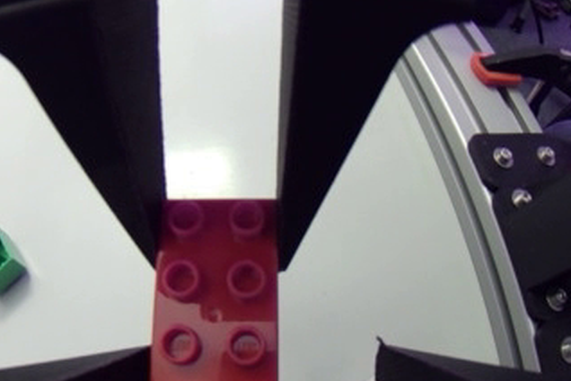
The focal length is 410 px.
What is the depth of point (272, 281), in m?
0.10
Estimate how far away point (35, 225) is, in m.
0.24
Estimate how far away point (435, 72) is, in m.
0.25
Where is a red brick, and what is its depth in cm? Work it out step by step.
Position in the image: (218, 322)
Edges: (153, 321), (277, 321)
Apparent span = 277 − 153 = 124 px
Actual span ≈ 3.0 cm
Distance from the camera = focal length × actual span ÷ apparent span = 410 × 3.0 ÷ 124 = 9.9 cm
